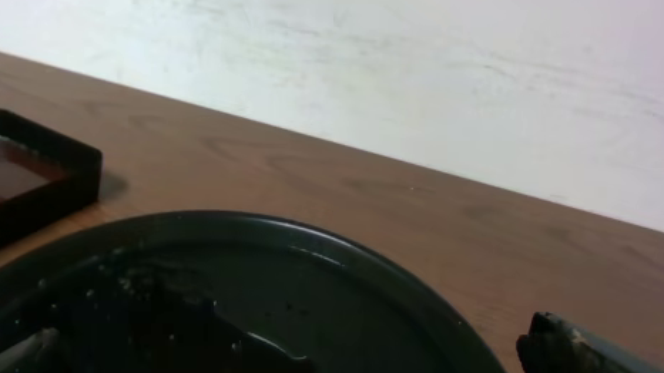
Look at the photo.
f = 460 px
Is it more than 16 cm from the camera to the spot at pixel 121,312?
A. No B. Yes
B. Yes
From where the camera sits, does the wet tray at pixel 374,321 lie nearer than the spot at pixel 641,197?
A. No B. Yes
B. Yes
